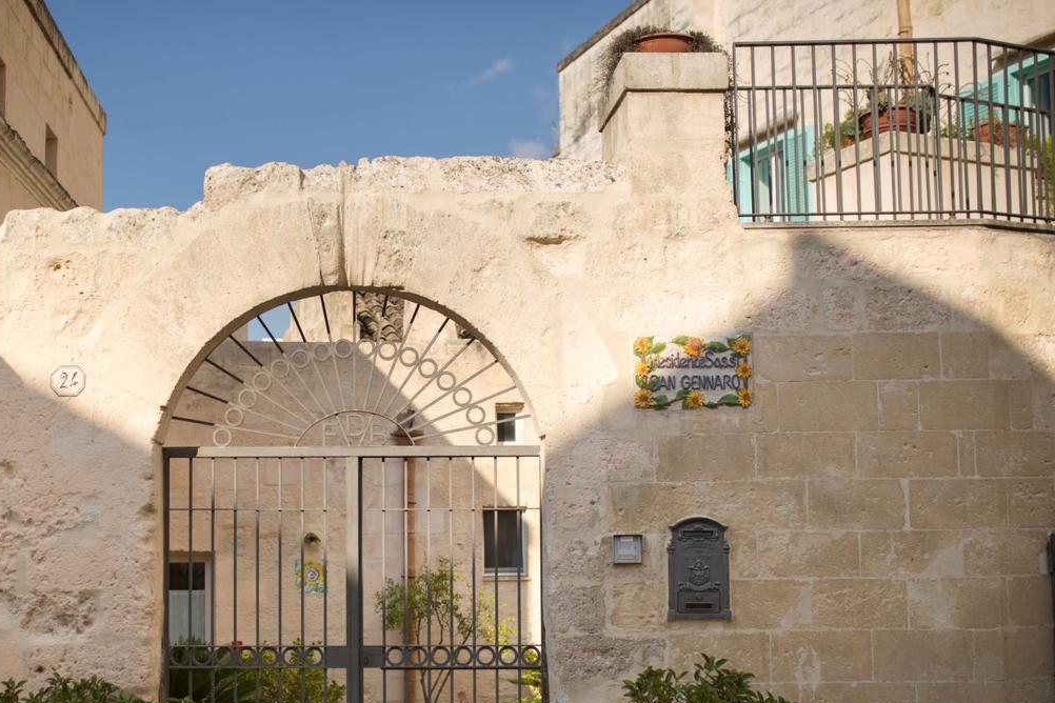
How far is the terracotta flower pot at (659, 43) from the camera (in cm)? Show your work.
Opposite edges: (633, 42), (693, 42)
Physical size ≈ 30.4 cm
Size in the image = 693 - 633 = 60 px
Focal length ≈ 1150 px
Depth = focal length × physical size / size in the image = 1150 × 30.4 / 60 = 582.7 cm
